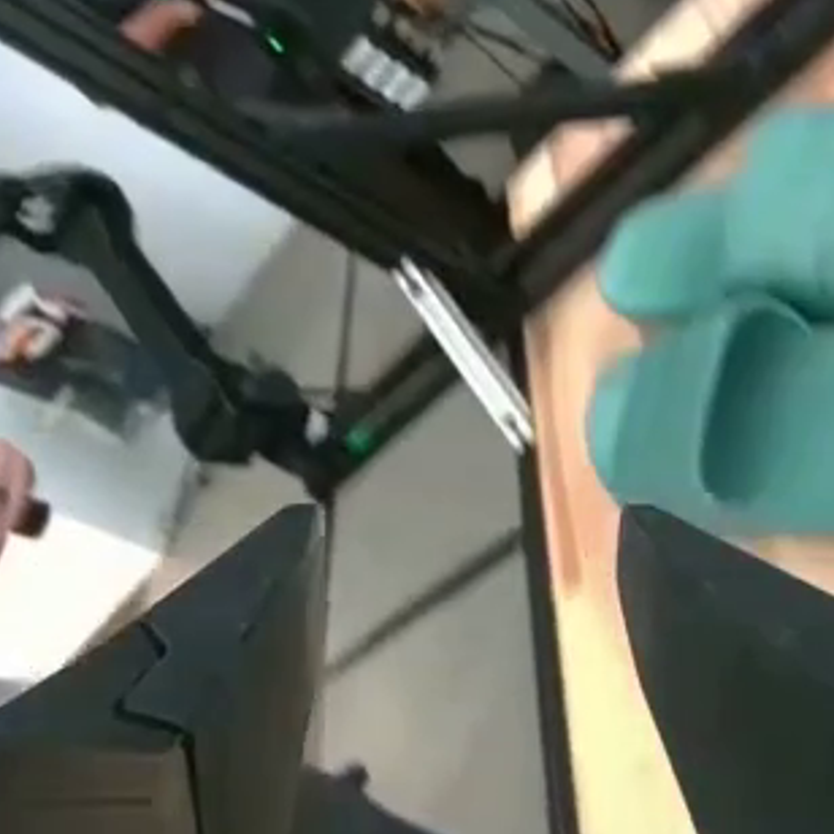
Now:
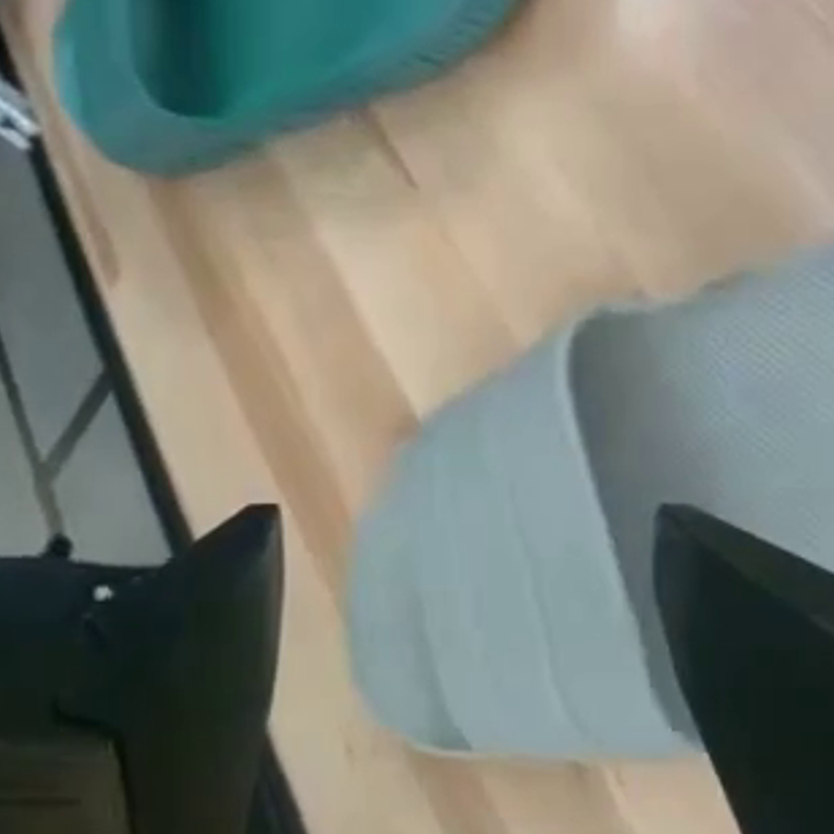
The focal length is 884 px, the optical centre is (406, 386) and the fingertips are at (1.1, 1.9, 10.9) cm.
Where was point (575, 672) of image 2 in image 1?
out of view
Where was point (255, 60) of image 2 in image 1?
[790, 477]
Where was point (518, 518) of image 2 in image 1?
out of view
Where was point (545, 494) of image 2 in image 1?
out of view
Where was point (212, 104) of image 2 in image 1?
[738, 494]
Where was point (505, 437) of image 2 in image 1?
out of view
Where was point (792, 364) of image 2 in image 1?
out of view
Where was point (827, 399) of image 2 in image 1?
out of view
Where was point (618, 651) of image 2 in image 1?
out of view
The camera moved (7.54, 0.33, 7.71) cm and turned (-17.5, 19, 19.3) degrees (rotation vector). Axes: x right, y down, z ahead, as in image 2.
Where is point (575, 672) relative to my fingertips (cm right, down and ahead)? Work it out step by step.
Same point in image 1: out of view, so can't triangulate
Depth ~ 18.4 cm
Right of the camera = (x - centre x) * depth / focal length = (575 - 406) * 18.4 / 884 = 3.5 cm
Down from the camera = (y - centre y) * depth / focal length = (672 - 386) * 18.4 / 884 = 6.0 cm
From the fingertips = (right, down, depth) - fingertips = (3.5, 6.0, 18.4) - (1.1, 1.9, 10.9) = (2.4, 4.1, 7.5) cm
Would closing now pinch that exact spot? no
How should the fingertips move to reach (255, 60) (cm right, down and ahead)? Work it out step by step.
Same point in image 1: (790, 477)
Lens distortion: small
Corrected for the turn = (790, 477) rotated by (17.5, -19, -19.3) degrees = (448, 131)
Disparity in x = 448 - 255 = 193 px
Pixels from centre = 448 - 406 = 42 px
Depth = (focal length * move right - pixels from centre * move ahead) / disparity = (884 * 7.54 - 42 * 7.71) / 193 = (6665.36 - 323.82) / 193 = 6341.54 / 193 = 32.9 cm
Right of the camera = (x - centre x) * depth / focal length = (255 - 406) * 32.9 / 884 = -5.6 cm
Down from the camera = (y - centre y) * depth / focal length = (60 - 386) * 32.9 / 884 = -12.1 cm
From the fingertips = (right, down, depth) - fingertips = (-5.6, -12.1, 32.9) - (1.1, 1.9, 10.9) = (-6.7, -14.0, 22.0) cm
Would closing now pinch that exact spot? no
